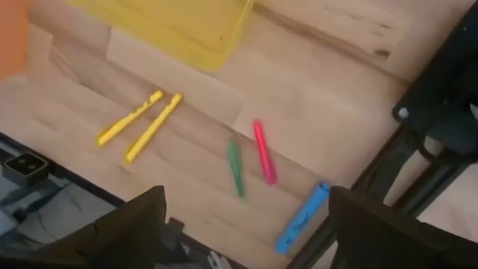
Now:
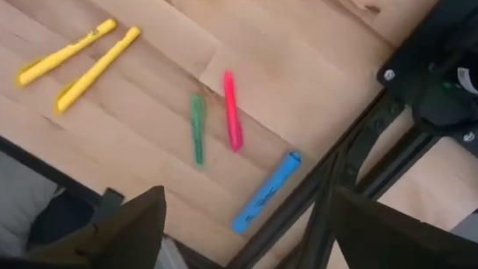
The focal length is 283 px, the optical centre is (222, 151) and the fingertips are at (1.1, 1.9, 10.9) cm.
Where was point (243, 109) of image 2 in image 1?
[273, 149]
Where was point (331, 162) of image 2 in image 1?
[358, 190]
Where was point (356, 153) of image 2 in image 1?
[381, 182]
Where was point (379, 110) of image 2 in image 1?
[399, 144]
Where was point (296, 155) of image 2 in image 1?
[325, 187]
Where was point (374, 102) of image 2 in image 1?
[395, 134]
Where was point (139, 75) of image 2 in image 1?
[184, 129]
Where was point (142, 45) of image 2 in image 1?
[185, 106]
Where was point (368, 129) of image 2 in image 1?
[390, 160]
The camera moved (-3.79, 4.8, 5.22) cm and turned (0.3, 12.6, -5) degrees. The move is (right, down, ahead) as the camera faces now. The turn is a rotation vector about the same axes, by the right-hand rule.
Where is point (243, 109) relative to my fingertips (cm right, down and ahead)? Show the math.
Same point in image 1: (273, 149)
Lens distortion: small
Without the rotation = (273, 149) rotated by (-0.3, -12.6, 5) degrees = (210, 152)
Parallax in y = 152 - 109 = 43 px
Pixels from centre = 152 - 151 = 1 px
Depth = (focal length * move down - pixels from centre * move ahead) / parallax = (283 * 4.8 - 1 * 5.22) / 43 = (1358.4 - 5.22) / 43 = 1353.18 / 43 = 31.5 cm
Right of the camera = (x - centre x) * depth / focal length = (243 - 222) * 31.5 / 283 = 2.3 cm
Down from the camera = (y - centre y) * depth / focal length = (109 - 151) * 31.5 / 283 = -4.7 cm
Offset = (right, down, depth) - fingertips = (2.3, -4.7, 31.5) - (1.1, 1.9, 10.9) = (1.2, -6.6, 20.6) cm
Between the fingers? no
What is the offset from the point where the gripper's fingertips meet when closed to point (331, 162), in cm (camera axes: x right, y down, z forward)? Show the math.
Same point in image 1: (358, 190)
Lens distortion: small
Without the rotation = (358, 190) rotated by (-0.3, -12.6, 5) degrees = (284, 197)
Parallax in x = 284 - 331 = -47 px
Pixels from centre = 284 - 222 = 62 px
Depth = (focal length * move right - pixels from centre * move ahead) / parallax = (283 * (-3.79) - 62 * 5.22) / (-47) = (-1072.57 - 323.64) / (-47) = -1396.21 / (-47) = 29.7 cm
Right of the camera = (x - centre x) * depth / focal length = (331 - 222) * 29.7 / 283 = 11.4 cm
Down from the camera = (y - centre y) * depth / focal length = (162 - 151) * 29.7 / 283 = 1.2 cm
Offset = (right, down, depth) - fingertips = (11.4, 1.2, 29.7) - (1.1, 1.9, 10.9) = (10.3, -0.7, 18.8) cm
Between the fingers? no
